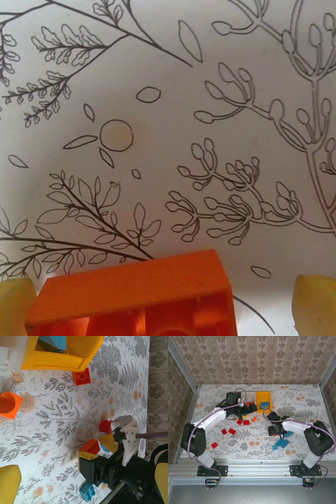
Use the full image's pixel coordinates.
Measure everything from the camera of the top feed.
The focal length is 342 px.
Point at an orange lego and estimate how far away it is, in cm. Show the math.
Location: (134, 316)
Edge pixels: (30, 312), (234, 312)
Apparent span = 234 − 30 = 204 px
Real span ≈ 4.8 cm
Distance = focal length × real span / apparent span = 342 × 4.8 / 204 = 8.0 cm
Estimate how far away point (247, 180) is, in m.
0.096
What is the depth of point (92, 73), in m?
0.088
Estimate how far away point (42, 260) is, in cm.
9.8
